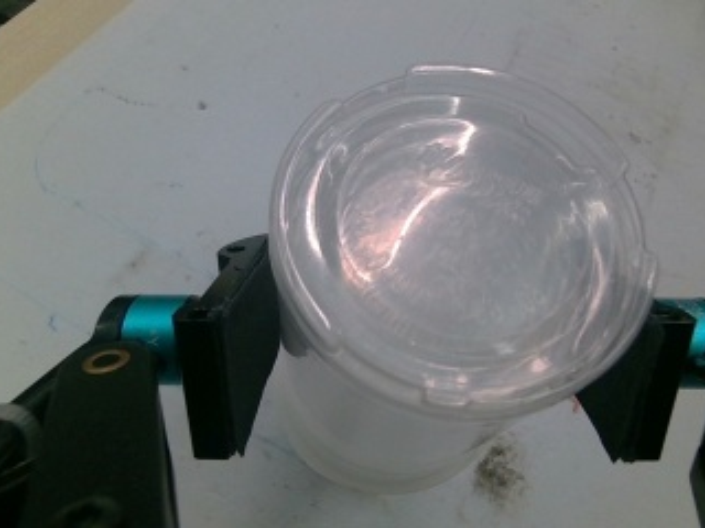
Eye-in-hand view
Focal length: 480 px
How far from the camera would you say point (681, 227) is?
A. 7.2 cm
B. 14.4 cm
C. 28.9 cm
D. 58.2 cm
C

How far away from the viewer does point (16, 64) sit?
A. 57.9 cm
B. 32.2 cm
B

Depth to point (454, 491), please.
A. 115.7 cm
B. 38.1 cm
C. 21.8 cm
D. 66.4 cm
C

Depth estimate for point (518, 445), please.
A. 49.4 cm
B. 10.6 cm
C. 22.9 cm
C

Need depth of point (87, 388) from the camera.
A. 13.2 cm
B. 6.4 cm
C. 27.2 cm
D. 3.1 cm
B

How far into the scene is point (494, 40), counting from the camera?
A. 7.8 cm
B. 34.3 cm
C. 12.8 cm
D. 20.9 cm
B

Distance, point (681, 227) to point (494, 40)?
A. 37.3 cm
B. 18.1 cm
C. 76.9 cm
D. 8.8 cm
B

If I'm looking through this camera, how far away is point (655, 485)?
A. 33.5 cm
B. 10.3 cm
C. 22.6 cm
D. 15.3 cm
C

